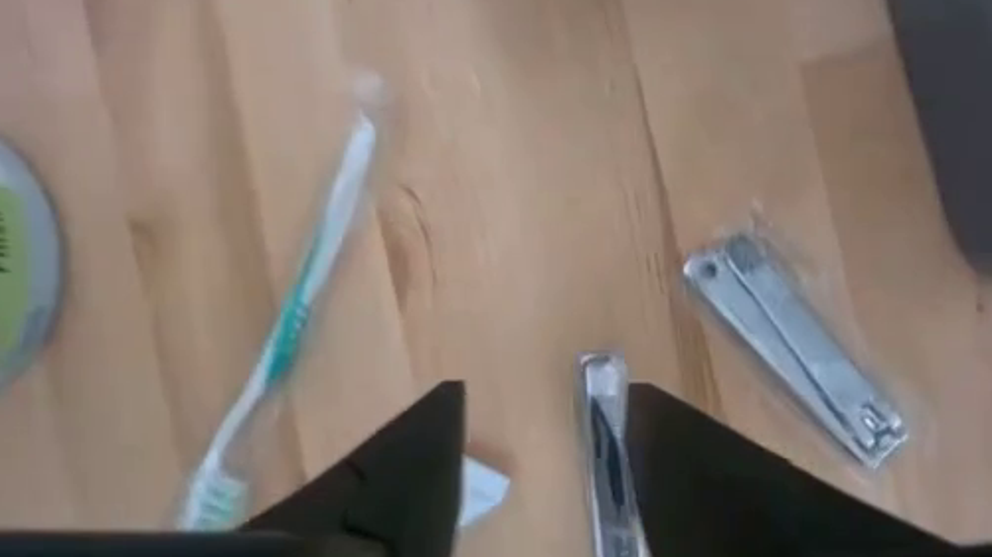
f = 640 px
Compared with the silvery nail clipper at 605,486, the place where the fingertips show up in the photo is higher.
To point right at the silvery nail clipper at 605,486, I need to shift 25 mm to the right and 75 mm down.
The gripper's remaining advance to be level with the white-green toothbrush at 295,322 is 107 mm.
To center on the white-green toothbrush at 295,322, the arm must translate left.
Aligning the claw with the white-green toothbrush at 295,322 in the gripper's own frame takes 80 mm to the left and 31 mm down.
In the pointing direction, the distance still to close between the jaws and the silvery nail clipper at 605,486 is 76 mm.
